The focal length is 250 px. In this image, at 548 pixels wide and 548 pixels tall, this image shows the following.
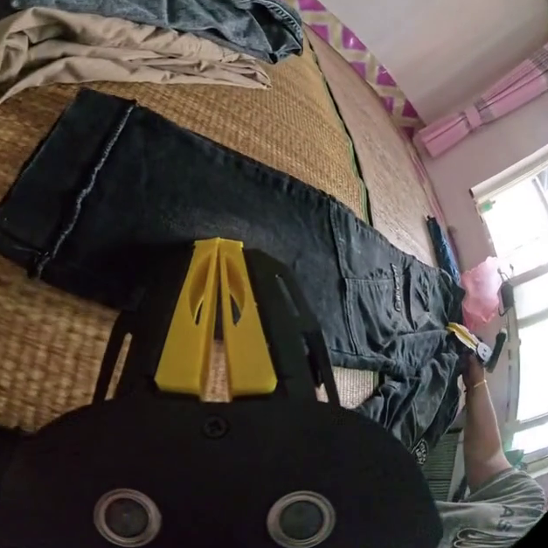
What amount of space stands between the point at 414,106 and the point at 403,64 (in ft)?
1.64

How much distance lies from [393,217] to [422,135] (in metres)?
2.17

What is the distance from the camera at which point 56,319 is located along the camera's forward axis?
0.13 metres

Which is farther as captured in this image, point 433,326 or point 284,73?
point 433,326

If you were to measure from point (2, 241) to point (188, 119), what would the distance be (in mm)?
242

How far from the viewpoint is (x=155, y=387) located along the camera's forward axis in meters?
0.06

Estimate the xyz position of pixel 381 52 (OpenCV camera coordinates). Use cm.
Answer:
(105.9, -181.2, 150.9)

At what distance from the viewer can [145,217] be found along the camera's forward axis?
187mm

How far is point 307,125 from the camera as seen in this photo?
454 millimetres

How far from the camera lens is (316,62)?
2.770 ft

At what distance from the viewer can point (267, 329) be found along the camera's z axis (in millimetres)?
82

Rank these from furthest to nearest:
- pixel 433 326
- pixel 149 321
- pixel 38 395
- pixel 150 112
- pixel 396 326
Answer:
pixel 433 326
pixel 396 326
pixel 150 112
pixel 38 395
pixel 149 321

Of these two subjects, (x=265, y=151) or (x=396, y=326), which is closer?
(x=265, y=151)

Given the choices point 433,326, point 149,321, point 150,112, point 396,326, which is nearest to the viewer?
point 149,321

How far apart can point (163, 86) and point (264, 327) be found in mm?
320

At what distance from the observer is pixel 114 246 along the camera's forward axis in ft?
0.53

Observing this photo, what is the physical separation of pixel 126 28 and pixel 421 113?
294.6 centimetres

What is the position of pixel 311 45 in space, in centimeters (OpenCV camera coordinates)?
(26.6, -114.8, 93.6)

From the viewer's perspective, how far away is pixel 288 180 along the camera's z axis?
0.32 m

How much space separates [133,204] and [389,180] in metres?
0.91

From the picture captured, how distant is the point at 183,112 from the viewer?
0.24m

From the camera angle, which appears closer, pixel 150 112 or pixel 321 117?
pixel 150 112

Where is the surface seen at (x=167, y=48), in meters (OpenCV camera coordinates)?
(-0.112, -0.262, 0.190)
